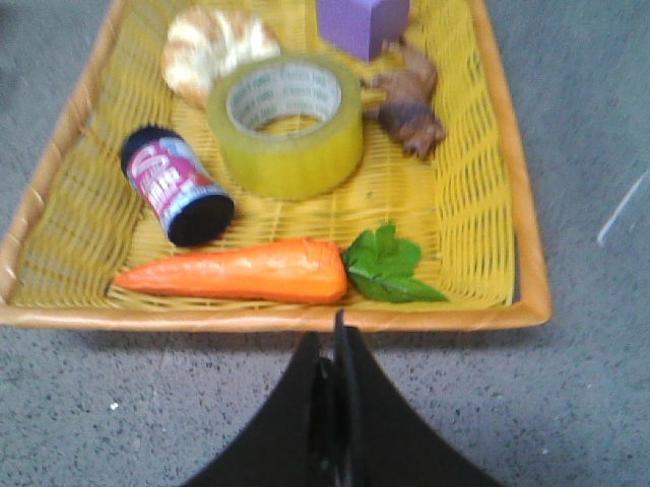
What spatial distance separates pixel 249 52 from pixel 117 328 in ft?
0.866

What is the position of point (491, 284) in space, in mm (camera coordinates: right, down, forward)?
(95, 30, 281)

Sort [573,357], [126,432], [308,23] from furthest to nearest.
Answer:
[308,23]
[573,357]
[126,432]

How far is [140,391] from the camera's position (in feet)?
0.960

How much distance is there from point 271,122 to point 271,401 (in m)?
0.352

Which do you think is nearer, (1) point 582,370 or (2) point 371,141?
(1) point 582,370

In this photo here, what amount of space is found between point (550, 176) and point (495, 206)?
0.355 ft

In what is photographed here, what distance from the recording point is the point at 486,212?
306mm

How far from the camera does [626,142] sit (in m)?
0.401

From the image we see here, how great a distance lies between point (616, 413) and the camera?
282 mm

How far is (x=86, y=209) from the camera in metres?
0.319

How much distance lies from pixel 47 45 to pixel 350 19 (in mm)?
297

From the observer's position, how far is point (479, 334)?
30.9 centimetres

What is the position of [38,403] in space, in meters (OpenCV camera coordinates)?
(-0.163, 0.099, 0.290)

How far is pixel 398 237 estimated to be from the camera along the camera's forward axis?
340 mm

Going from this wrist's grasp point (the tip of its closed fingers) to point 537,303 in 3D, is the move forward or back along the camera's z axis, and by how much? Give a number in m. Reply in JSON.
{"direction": "forward", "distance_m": 0.136}

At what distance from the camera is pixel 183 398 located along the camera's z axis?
0.290 metres

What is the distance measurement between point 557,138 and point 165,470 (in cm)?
36.4

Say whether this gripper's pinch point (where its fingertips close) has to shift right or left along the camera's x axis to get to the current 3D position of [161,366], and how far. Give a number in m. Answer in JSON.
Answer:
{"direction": "left", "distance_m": 0.099}

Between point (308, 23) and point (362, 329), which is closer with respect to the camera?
point (362, 329)

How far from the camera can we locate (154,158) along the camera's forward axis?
323 millimetres

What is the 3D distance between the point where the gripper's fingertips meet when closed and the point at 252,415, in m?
0.187

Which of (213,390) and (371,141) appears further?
(371,141)

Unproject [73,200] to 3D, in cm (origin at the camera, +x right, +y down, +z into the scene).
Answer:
(-15.4, -2.0, 31.4)

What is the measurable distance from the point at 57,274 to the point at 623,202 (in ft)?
1.249

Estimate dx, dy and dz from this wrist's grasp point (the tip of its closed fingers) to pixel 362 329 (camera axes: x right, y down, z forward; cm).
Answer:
(1.7, 1.6, 12.8)

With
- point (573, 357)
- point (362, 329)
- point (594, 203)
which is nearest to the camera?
point (362, 329)
